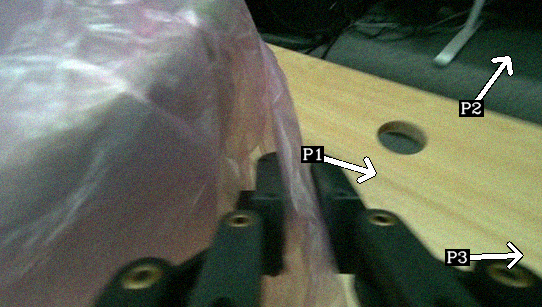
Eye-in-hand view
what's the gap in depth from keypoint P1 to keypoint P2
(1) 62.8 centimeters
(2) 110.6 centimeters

(2)

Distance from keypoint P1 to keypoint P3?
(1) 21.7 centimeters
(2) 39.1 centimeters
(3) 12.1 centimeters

(3)

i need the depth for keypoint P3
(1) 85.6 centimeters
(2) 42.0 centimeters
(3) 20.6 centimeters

(3)

